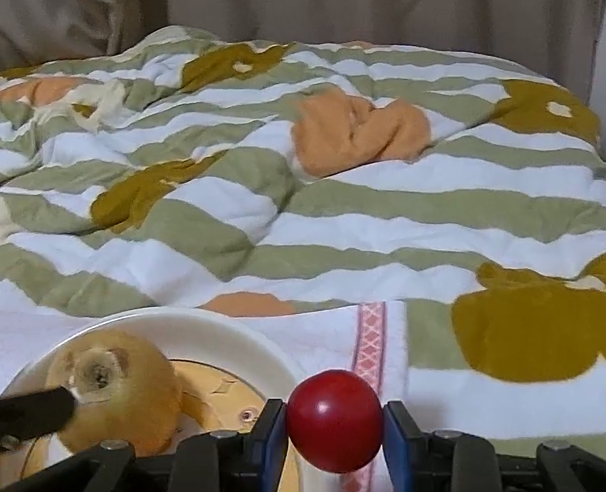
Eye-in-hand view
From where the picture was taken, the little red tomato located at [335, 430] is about 12.9 cm away.
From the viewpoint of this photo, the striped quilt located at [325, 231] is 66.2 cm away.
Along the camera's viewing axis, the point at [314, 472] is 21.1 cm out.
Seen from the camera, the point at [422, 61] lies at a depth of 102.0 cm.
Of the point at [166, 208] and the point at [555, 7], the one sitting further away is the point at [555, 7].
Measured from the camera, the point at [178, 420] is 25.7 cm away.
